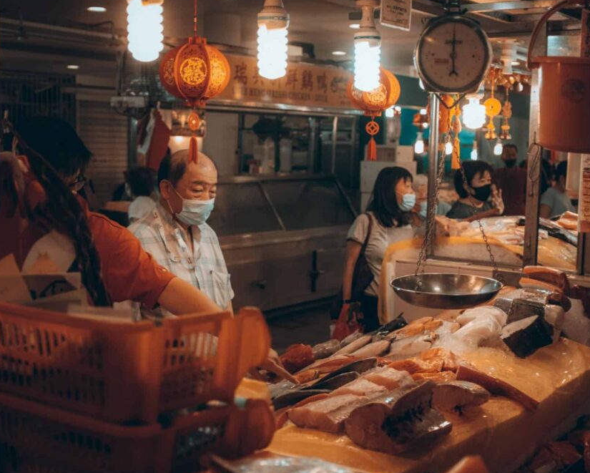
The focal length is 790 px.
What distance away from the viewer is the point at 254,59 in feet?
33.7

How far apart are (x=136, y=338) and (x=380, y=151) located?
12279mm

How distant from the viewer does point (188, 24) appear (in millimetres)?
13360

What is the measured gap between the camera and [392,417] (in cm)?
278

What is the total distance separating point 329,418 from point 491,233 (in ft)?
13.6

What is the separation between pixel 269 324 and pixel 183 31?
20.8 ft

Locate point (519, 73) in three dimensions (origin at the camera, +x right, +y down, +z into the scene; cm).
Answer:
(266, -193, 934)

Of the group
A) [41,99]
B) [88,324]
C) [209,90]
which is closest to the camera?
[88,324]

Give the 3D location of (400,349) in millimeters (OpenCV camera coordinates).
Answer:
(560, 602, 4182)

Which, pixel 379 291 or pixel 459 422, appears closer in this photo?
pixel 459 422

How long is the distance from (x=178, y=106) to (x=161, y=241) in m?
5.72

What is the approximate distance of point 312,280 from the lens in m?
11.5

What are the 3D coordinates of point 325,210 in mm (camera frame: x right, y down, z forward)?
(470, -402, 12309)

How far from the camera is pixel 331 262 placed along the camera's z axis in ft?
38.8

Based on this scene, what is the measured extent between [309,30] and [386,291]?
7.92 metres

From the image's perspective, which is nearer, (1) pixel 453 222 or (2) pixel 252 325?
(2) pixel 252 325

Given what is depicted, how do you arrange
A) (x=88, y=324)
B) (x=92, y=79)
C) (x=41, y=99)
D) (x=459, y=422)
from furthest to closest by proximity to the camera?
(x=92, y=79) → (x=41, y=99) → (x=459, y=422) → (x=88, y=324)

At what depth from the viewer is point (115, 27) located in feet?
44.1

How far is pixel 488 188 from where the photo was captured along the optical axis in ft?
26.9

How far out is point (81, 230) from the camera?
2.51 m

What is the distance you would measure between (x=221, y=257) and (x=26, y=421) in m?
2.63

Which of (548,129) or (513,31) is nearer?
(548,129)

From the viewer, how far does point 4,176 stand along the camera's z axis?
2776 millimetres
